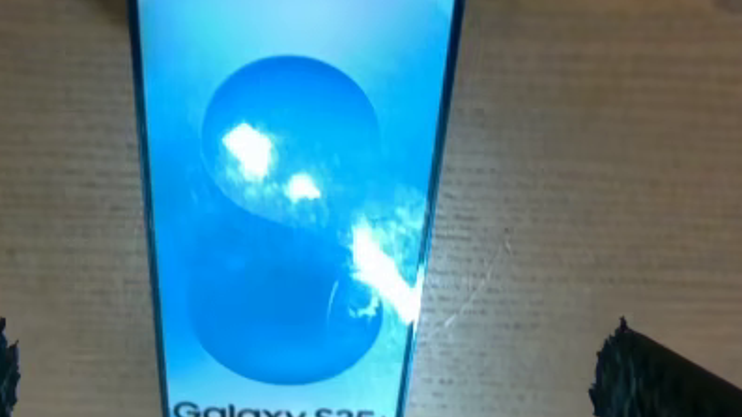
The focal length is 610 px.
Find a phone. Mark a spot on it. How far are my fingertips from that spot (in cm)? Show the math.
Where the fingertips would meet: at (303, 361), depth ≈ 9.5 cm
Phone: at (294, 25), depth ≈ 13.8 cm
Ahead = object depth - fingertip depth = 13.8 - 9.5 = 4.3 cm
Right of the fingertips ≈ -0.2 cm
Down from the fingertips ≈ -6.1 cm
Distance = sqrt(ahead^2 + right^2 + down^2) = sqrt(4.3^2 + (-0.2)^2 + (-6.1)^2) = 7.5 cm
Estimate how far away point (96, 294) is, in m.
0.180
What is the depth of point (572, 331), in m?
0.185
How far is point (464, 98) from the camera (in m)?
0.154
